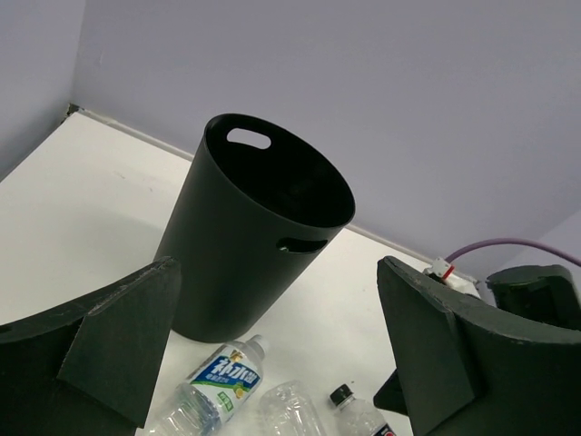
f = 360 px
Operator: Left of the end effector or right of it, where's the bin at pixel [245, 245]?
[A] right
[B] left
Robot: [B] left
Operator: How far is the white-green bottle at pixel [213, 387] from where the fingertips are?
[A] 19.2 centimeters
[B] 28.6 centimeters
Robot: [B] 28.6 centimeters
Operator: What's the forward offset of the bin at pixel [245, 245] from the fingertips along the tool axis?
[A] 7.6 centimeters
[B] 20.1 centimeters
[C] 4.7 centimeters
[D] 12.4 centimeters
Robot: [D] 12.4 centimeters
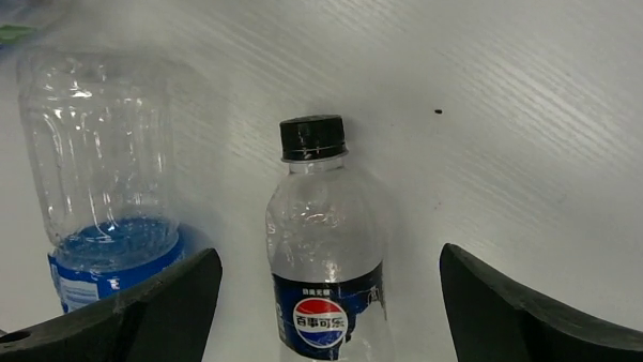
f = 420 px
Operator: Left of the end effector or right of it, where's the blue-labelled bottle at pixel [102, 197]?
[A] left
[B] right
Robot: [A] left
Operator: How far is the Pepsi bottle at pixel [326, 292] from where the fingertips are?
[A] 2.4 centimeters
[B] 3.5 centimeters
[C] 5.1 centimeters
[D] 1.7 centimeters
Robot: [C] 5.1 centimeters
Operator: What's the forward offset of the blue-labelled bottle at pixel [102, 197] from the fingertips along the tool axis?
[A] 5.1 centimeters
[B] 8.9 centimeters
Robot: [A] 5.1 centimeters
